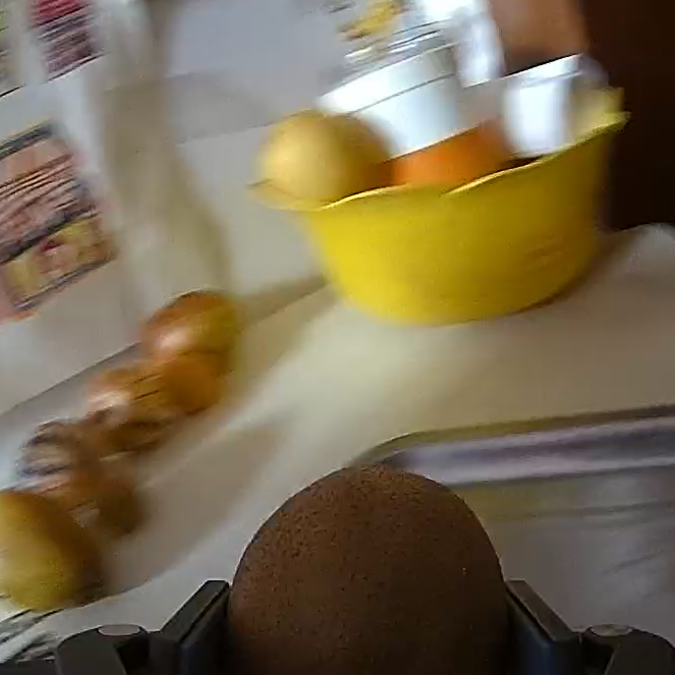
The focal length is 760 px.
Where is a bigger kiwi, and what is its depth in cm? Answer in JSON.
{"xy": [368, 612], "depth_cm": 11.1}
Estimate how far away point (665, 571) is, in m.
0.231
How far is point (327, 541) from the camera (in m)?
0.118
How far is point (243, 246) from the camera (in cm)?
50.1
